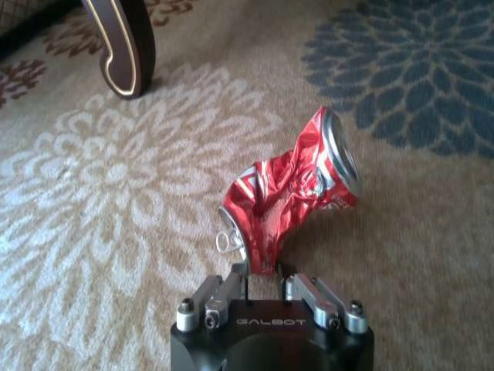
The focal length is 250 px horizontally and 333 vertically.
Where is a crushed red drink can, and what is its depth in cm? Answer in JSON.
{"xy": [289, 201], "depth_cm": 17.9}
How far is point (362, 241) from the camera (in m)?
0.22
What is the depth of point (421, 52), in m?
0.36
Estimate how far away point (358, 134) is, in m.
0.29
